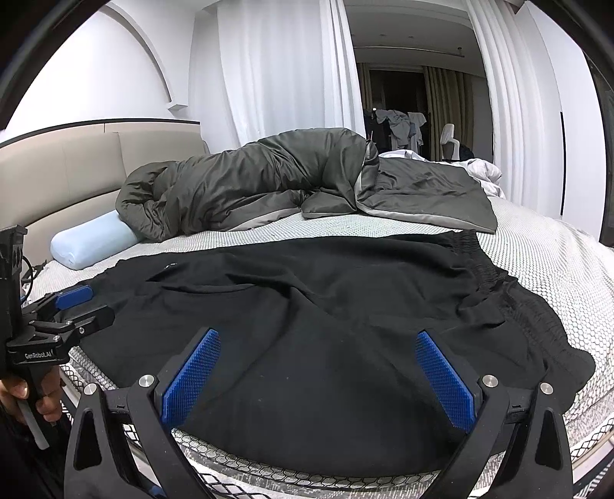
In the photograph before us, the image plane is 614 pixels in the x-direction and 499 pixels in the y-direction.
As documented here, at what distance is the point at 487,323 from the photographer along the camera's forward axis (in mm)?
183

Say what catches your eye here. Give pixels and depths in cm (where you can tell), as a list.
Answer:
- grey duvet (269, 184): 80.8 cm
- pale blue pillow (92, 242)

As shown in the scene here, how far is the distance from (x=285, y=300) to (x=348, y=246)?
0.150 metres

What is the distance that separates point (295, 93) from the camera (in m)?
1.562

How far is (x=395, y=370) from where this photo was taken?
0.544ft

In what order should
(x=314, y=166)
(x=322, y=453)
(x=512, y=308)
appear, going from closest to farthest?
(x=322, y=453), (x=512, y=308), (x=314, y=166)

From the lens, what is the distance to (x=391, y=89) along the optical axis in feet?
9.935

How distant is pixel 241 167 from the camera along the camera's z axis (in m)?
0.754

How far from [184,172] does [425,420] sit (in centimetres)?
93.1

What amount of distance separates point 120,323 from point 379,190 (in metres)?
0.805

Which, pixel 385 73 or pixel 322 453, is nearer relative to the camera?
pixel 322 453

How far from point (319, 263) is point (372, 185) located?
0.542m

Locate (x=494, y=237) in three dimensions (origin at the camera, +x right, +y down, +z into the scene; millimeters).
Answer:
(450, -66, 453)

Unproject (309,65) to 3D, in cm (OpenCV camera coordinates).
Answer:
(-2.6, -162.6, 142.9)

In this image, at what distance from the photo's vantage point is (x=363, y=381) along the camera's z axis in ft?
0.529

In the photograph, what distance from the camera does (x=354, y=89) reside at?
4.595 ft

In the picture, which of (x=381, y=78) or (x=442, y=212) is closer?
(x=442, y=212)

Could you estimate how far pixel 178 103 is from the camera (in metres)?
1.594
